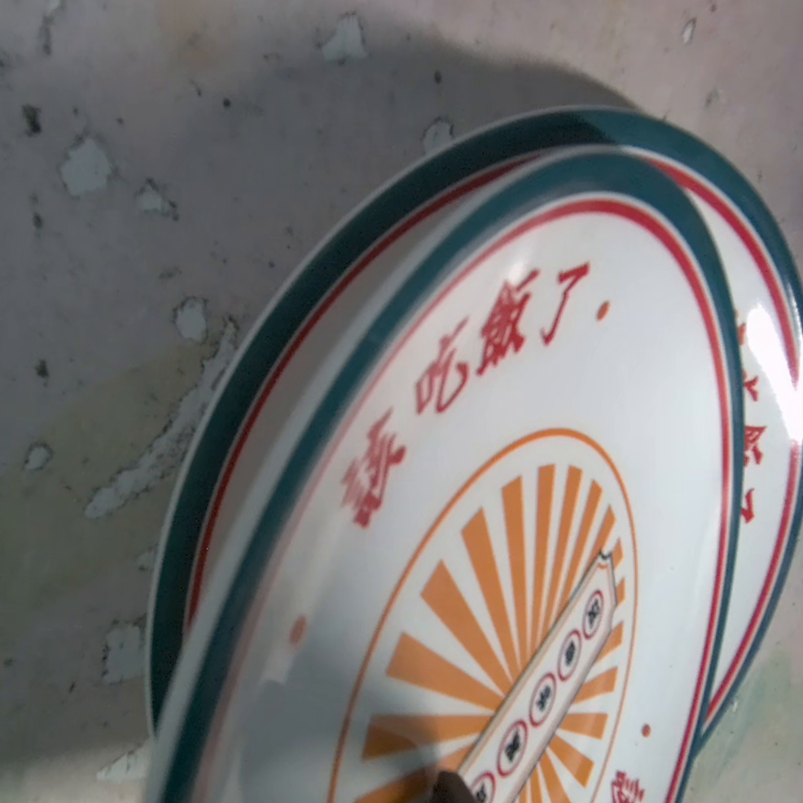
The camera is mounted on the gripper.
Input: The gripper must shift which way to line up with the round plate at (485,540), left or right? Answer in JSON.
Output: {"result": "right"}
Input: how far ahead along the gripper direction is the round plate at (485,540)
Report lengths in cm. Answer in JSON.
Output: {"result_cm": 2}
